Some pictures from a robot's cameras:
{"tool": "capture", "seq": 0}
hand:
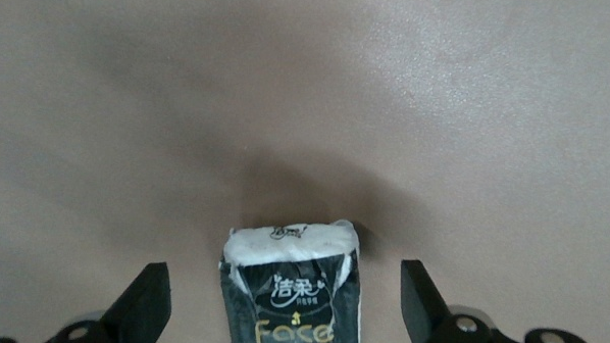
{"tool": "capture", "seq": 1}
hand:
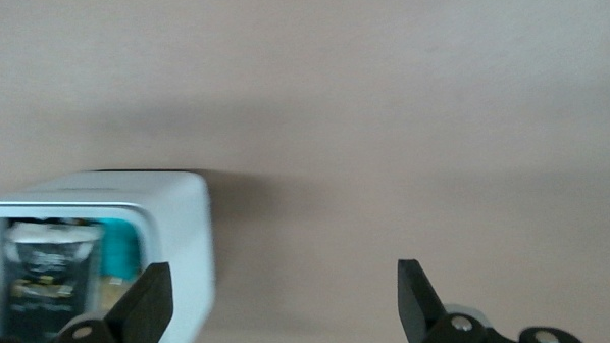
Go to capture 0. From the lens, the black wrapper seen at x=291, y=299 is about 139 millimetres away.
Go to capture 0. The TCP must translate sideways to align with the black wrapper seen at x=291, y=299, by 3 millimetres to the right.
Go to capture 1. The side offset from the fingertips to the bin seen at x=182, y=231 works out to 89 millimetres to the left.
